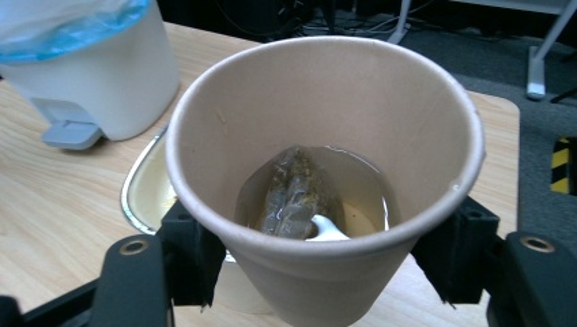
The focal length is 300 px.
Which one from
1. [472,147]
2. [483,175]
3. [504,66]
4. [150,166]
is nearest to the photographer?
[472,147]

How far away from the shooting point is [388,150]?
105 millimetres

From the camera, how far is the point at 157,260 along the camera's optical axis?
0.200 feet

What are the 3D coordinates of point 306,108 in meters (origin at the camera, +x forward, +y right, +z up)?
(0.114, 0.007, 0.021)

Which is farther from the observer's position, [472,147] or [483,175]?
[483,175]

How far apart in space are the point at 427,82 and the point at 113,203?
1.176 ft

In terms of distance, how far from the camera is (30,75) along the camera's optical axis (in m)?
0.320

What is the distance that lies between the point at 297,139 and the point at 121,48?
307 mm

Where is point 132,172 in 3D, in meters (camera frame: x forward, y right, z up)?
(0.199, -0.105, -0.006)

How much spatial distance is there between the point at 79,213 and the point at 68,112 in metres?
0.138

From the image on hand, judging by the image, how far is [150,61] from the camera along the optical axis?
383 mm

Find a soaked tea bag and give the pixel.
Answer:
(293, 198)

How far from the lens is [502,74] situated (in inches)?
63.09

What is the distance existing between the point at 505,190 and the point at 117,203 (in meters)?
0.442

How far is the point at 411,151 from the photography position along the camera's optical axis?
0.301 feet

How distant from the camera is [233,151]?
0.100m

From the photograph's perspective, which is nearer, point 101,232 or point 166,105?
point 101,232

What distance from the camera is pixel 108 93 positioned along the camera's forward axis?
351 mm
